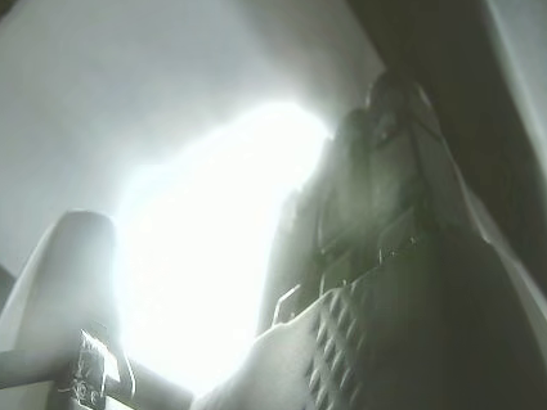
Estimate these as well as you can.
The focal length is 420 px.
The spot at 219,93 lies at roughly thirty-seven centimetres from the camera.
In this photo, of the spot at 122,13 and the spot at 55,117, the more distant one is the spot at 55,117.
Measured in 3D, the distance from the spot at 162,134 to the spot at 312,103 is fourteen centimetres.
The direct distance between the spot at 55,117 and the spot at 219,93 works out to seventeen centimetres.
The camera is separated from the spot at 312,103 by thirty-seven centimetres.
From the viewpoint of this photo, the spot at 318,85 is thirty-seven centimetres away.
